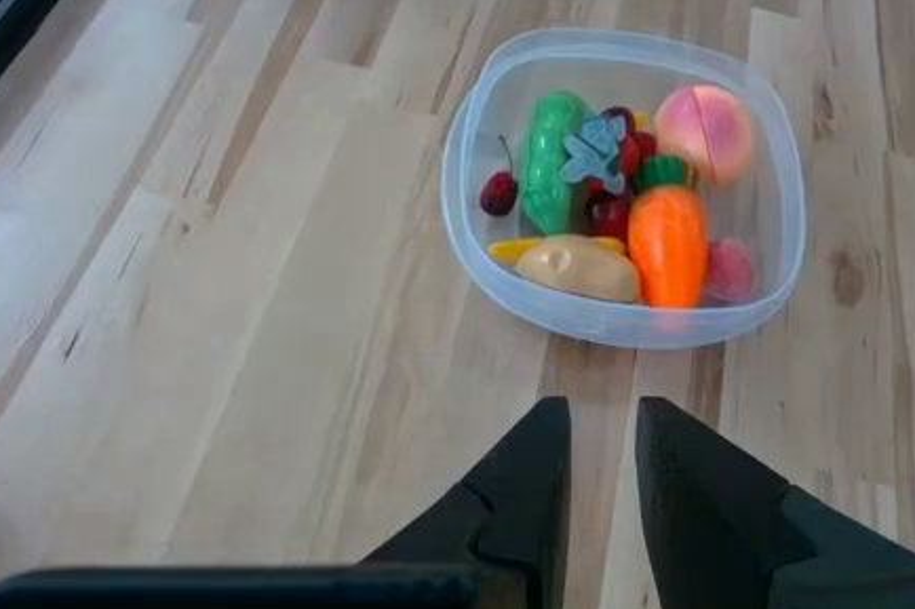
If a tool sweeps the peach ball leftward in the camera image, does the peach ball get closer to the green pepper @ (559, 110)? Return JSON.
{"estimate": "yes"}

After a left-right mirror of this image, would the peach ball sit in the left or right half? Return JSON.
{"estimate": "left"}

